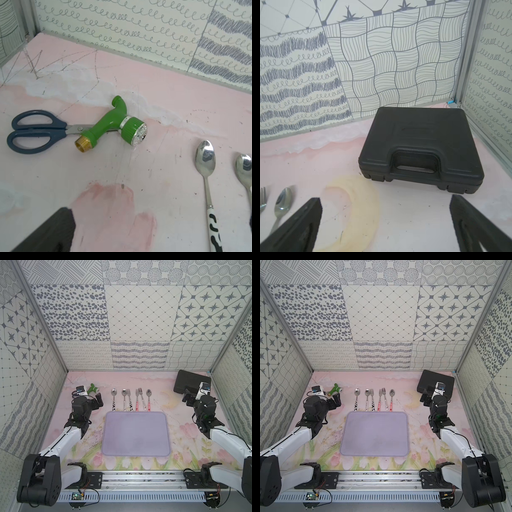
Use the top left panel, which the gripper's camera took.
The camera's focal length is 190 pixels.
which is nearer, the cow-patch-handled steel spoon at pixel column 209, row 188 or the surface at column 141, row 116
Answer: cow-patch-handled steel spoon at pixel column 209, row 188
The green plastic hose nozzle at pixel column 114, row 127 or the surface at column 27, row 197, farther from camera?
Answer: green plastic hose nozzle at pixel column 114, row 127
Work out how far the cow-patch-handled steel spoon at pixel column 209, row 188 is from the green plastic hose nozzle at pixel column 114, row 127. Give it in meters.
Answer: 0.176
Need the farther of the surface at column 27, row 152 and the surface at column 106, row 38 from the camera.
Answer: surface at column 106, row 38
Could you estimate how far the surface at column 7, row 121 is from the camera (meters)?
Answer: 0.327
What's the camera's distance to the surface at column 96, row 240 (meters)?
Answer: 0.240
